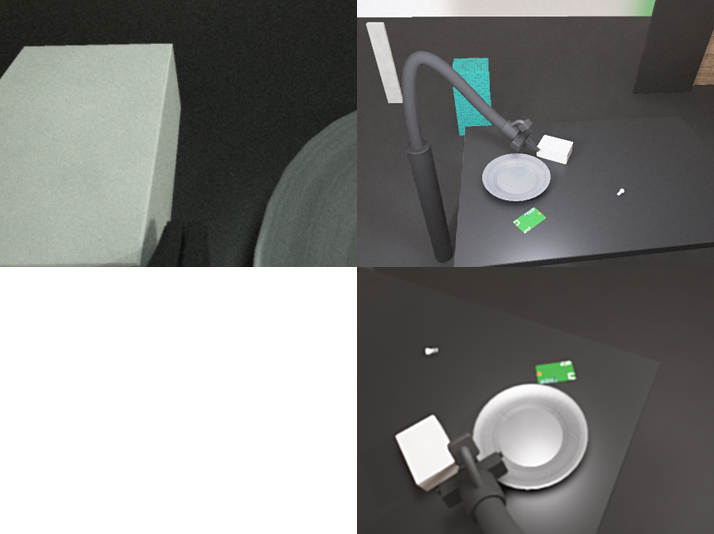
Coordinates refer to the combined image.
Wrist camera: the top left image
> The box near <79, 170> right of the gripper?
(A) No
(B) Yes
A
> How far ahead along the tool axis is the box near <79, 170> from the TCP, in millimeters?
14 mm
